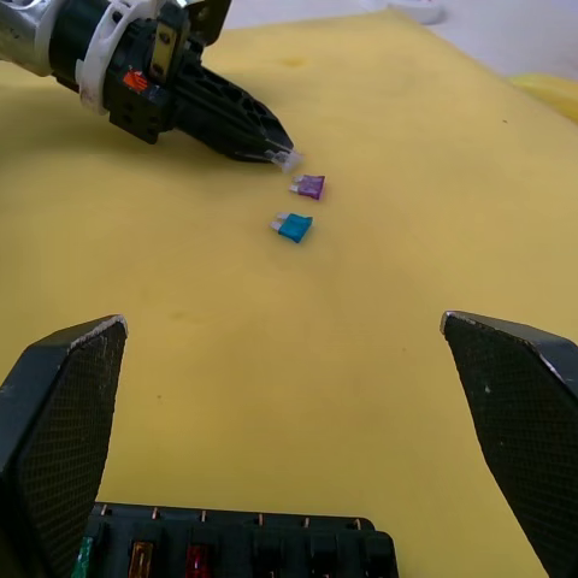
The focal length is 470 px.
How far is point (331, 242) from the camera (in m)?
0.243
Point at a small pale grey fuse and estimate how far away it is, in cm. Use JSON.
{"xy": [288, 158], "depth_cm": 27.6}
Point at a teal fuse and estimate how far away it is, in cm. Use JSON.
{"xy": [292, 224], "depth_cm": 24.1}
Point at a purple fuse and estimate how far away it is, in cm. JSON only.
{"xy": [310, 186], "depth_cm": 26.5}
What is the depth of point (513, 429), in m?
0.079
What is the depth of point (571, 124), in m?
0.356
